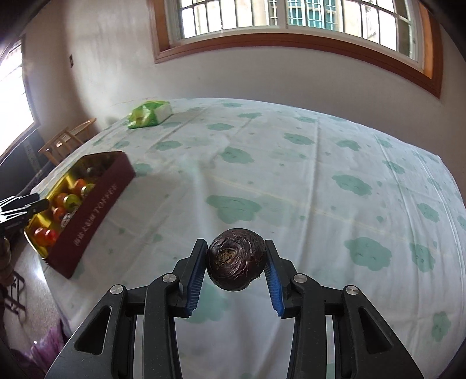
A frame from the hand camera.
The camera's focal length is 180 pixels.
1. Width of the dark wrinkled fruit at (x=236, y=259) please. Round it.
0.04 m.
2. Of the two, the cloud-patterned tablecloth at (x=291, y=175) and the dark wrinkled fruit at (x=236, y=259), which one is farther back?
The cloud-patterned tablecloth.
